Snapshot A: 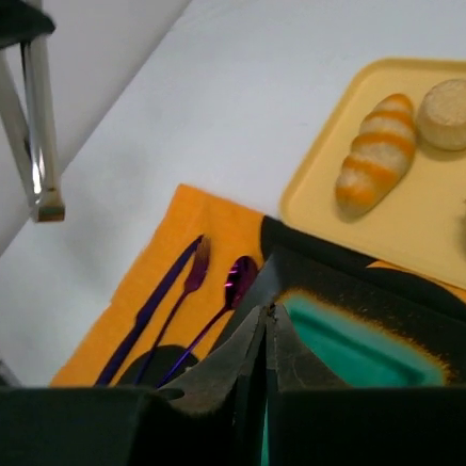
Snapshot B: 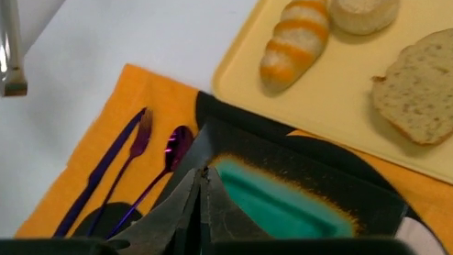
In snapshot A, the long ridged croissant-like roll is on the right.
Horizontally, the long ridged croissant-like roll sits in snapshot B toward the right.
